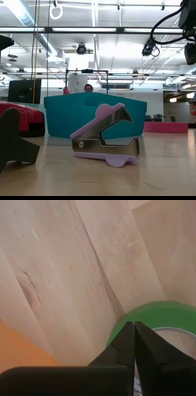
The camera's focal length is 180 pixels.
dist the surface at (3, 334) to the green tape roll at pixel (184, 317) (m)? A rough figure will do. Just the number.
=> 0.20
What's the depth to the surface at (57, 276) (m)? A rough figure will do. Just the number.
=> 0.19
Is distance camera to the green tape roll at pixel (184, 317) smaller than 0.2 meters? Write 1 for yes and 0 for no.
=> 1
Which is more close to camera, the surface at (141, 233) or the surface at (3, 334)?
=> surface at (141, 233)
From the camera, how far is the surface at (163, 216) (m)? A rough figure will do. Just the number.
=> 0.15
